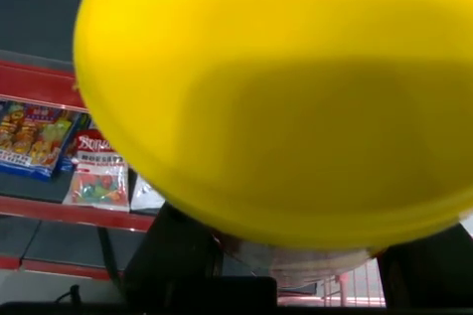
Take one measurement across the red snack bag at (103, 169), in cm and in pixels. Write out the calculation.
True span ≈ 10.4 cm
Edge pixels: (76, 166), (127, 172)
Span in the image = √((127 − 76)² + (172 − 166)²) = 51 px
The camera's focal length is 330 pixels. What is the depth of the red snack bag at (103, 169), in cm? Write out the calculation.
Distance from the camera = focal length × true span ÷ span in the image = 330 × 10.4 ÷ 51 = 67.3 cm
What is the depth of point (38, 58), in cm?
32.0
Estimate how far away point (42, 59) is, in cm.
32.0
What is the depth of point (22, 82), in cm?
31.9
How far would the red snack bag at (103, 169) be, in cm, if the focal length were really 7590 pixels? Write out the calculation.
Distance from the camera = focal length × true span ÷ span in the image = 7590 × 10.4 ÷ 51 = 1547.8 cm
